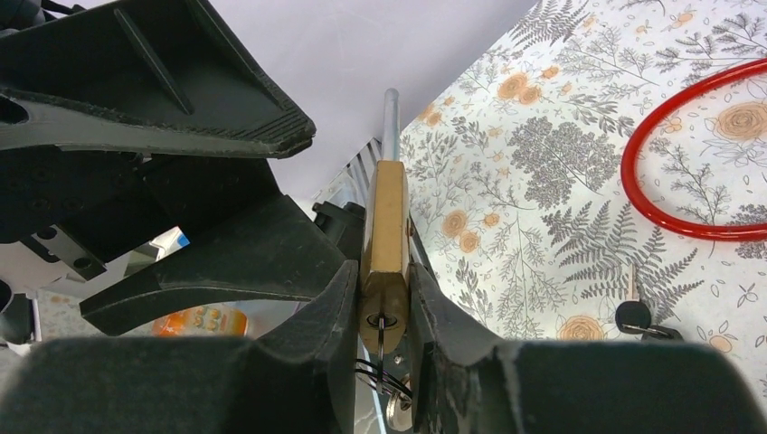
How far are you from the key @ 380,334? Measure from the fingertips. (Unit: centimetres) Roughly is fine. Return JSON. -> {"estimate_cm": 3}
